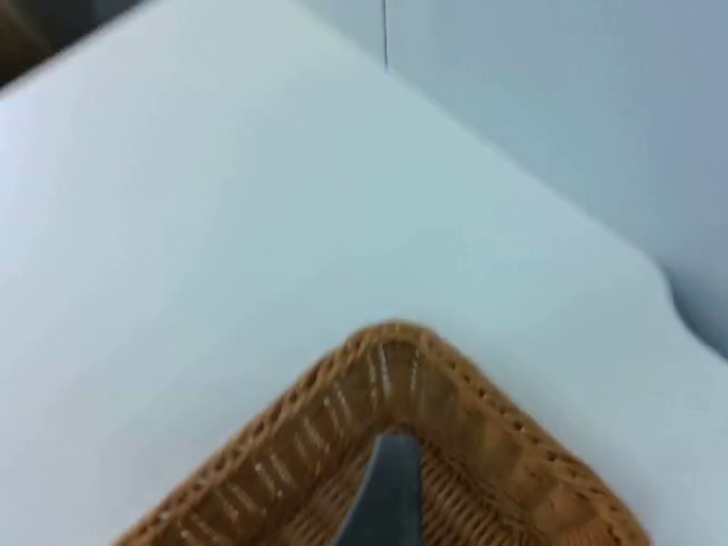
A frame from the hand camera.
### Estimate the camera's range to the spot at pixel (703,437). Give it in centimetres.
Looks like 41.6 cm.

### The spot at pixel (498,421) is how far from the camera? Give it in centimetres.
Somewhere near 36.3 cm.

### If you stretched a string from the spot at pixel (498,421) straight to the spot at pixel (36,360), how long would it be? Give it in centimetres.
roughly 31.0 cm

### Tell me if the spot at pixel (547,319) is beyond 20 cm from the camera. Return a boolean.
True

